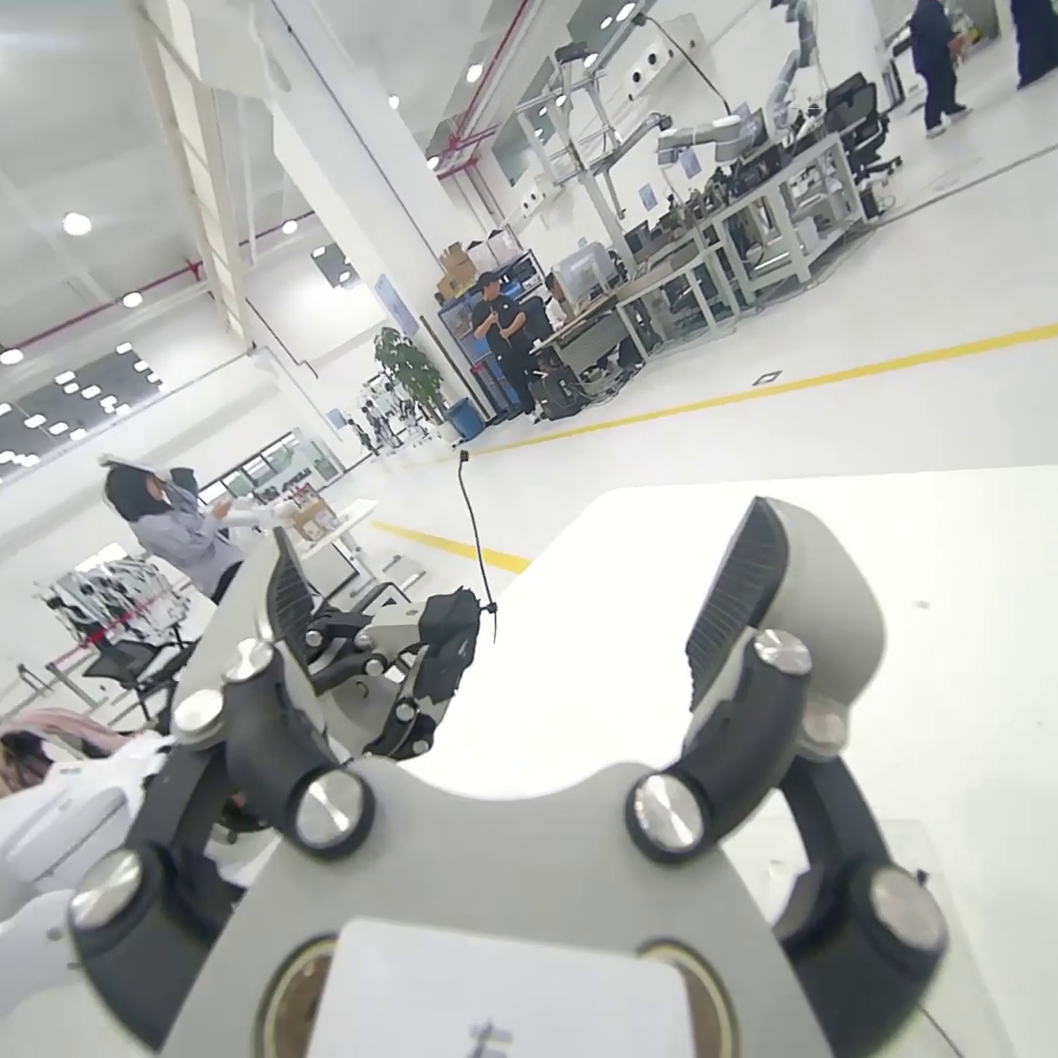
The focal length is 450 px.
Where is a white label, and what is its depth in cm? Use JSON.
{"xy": [403, 990], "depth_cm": 4.6}
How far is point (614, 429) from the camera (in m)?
3.329
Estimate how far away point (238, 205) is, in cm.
548.8
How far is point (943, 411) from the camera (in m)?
1.570
